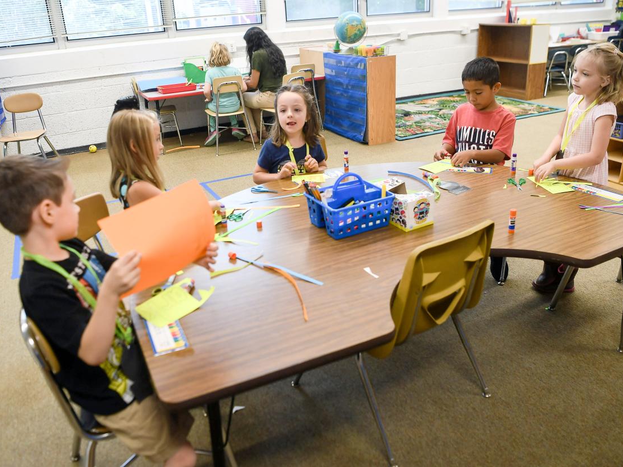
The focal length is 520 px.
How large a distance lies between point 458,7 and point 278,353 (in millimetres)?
7805

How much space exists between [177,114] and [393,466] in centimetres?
550

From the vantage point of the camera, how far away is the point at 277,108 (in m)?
2.47

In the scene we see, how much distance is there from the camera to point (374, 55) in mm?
5165

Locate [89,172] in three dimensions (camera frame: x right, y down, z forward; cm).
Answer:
(-218, -60, 514)

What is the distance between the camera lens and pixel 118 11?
5.81 m

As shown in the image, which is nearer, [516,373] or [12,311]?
[516,373]

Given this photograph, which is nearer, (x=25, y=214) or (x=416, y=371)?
(x=25, y=214)

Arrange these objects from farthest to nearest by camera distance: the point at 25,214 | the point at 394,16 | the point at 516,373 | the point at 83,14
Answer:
the point at 394,16 → the point at 83,14 → the point at 516,373 → the point at 25,214

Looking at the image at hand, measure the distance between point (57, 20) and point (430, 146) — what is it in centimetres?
416

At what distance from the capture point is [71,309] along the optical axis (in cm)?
118

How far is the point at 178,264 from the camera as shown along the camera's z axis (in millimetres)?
1263

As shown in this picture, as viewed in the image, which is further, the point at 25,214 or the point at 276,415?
the point at 276,415

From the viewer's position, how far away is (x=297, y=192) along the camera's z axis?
2193mm

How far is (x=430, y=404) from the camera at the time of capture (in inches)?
75.2

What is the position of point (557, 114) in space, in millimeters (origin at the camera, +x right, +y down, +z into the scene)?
(3009, -1454, 6297)

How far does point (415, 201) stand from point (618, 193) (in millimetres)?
901

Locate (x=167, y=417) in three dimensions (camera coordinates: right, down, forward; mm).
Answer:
(-380, 486, 1380)

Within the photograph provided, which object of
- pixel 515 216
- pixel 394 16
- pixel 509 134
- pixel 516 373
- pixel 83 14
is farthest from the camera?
pixel 394 16

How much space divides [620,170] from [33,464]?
4298 millimetres

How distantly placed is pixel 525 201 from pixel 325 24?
5.52m

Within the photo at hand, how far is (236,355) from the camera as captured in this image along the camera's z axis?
3.86 feet

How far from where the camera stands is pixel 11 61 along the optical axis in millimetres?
5343
